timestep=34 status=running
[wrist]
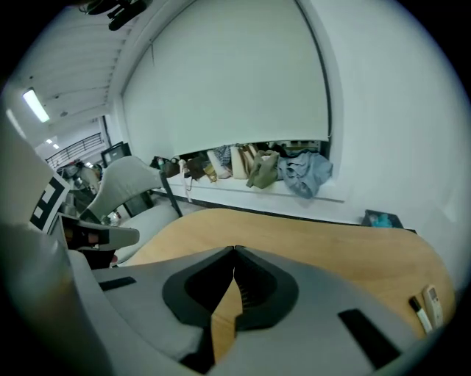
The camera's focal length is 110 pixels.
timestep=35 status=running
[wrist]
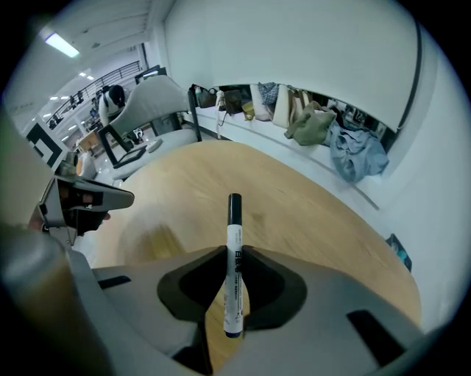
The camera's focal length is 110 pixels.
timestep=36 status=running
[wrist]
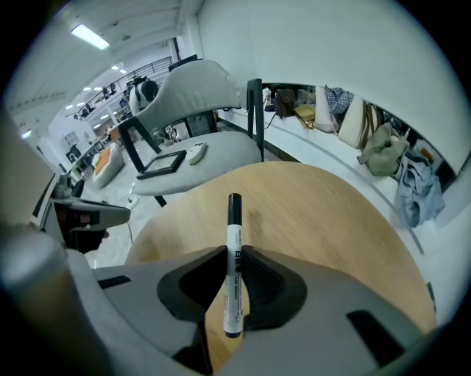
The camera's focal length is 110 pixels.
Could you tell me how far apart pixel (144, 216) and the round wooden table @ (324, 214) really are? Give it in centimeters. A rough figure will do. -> 113 cm
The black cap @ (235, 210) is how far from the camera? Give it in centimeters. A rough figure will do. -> 12 cm
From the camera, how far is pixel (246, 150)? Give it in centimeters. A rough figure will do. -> 32 cm
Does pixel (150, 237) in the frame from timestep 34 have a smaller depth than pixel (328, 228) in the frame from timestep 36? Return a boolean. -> false
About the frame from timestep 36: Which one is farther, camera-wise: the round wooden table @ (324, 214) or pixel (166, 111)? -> pixel (166, 111)
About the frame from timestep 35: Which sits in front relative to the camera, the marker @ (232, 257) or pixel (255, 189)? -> the marker @ (232, 257)
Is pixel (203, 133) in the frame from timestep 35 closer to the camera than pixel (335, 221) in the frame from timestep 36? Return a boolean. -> false
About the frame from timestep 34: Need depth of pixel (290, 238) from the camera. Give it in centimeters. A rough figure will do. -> 26 cm
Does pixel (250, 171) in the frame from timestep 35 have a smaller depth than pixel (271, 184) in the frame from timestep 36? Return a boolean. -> false
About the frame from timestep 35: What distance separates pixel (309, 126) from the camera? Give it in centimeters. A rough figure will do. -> 42 cm
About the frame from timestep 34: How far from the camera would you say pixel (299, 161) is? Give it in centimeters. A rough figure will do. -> 71 cm
